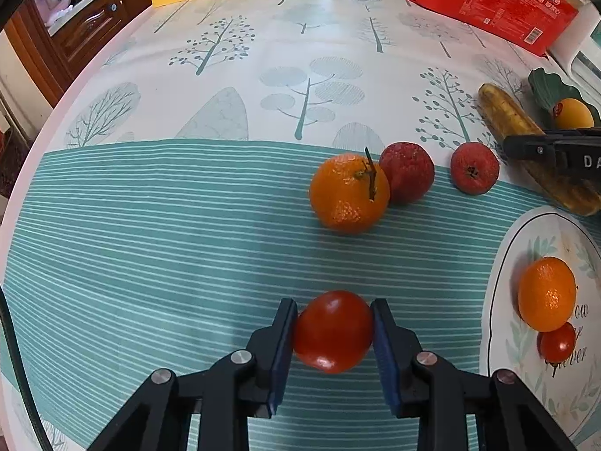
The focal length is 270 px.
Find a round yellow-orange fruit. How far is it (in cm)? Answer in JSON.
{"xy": [546, 285], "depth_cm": 11.3}
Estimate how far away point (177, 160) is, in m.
0.15
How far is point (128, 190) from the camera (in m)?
0.14
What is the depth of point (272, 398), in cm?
6.5
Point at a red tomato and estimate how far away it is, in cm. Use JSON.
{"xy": [334, 329], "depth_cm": 9.9}
